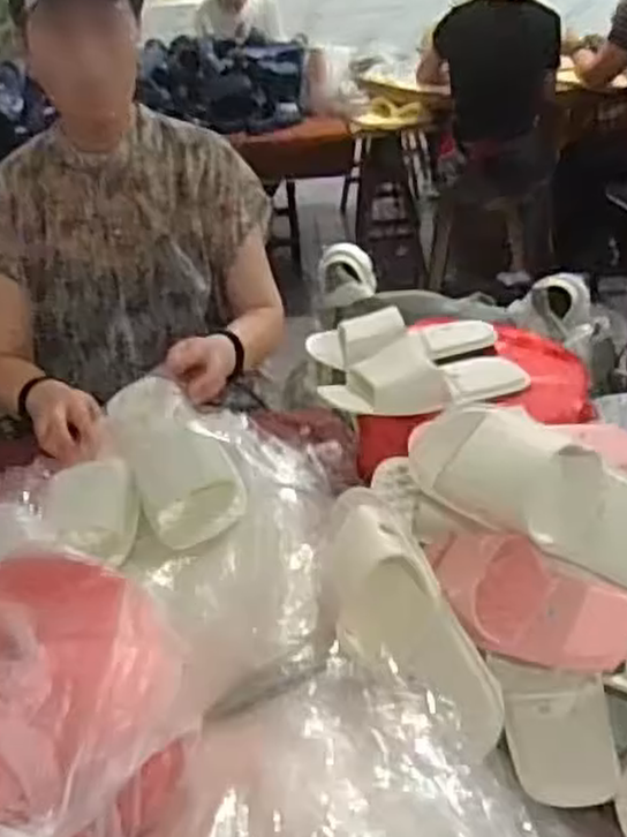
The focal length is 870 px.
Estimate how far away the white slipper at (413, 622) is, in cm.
74.2
